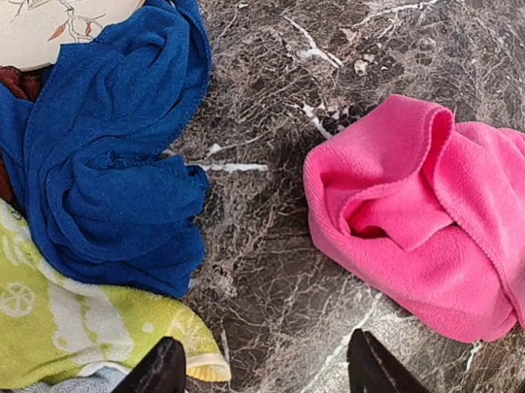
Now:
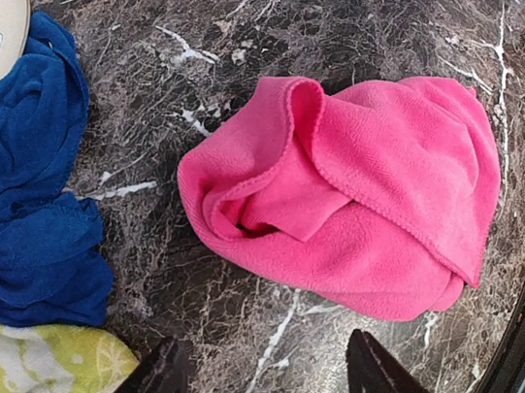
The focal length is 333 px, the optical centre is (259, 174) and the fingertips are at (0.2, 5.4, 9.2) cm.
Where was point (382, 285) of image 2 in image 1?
[462, 304]
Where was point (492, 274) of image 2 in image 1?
out of view
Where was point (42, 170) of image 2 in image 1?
[148, 126]
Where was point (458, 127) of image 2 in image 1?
out of view
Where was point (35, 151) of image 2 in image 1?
[141, 105]
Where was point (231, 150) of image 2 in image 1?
[361, 154]
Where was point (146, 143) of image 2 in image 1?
[263, 126]
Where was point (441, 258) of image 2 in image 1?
[508, 291]
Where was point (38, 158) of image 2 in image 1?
[144, 113]
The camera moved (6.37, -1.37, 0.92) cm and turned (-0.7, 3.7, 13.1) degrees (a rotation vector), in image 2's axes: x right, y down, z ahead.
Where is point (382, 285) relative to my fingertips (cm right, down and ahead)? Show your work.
Same point in image 1: (462, 304)
Lens distortion: too large to triangulate
Depth by eye ≈ 17.7 cm
Right of the camera ≈ 7.2 cm
Down from the camera ≈ 6.4 cm
From the fingertips = (right, down, depth) − fingertips = (7.2, 6.4, 17.7) − (0.2, 5.4, 9.2) = (7.0, 1.0, 8.5) cm
Between the fingers? no
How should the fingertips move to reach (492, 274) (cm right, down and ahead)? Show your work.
Same point in image 1: out of view, so can't triangulate
Depth by eye ≈ 23.0 cm
Right of the camera ≈ 20.1 cm
Down from the camera ≈ 8.6 cm
From the fingertips = (right, down, depth) − fingertips = (20.1, 8.6, 23.0) − (0.2, 5.4, 9.2) = (19.9, 3.2, 13.8) cm
Between the fingers? no
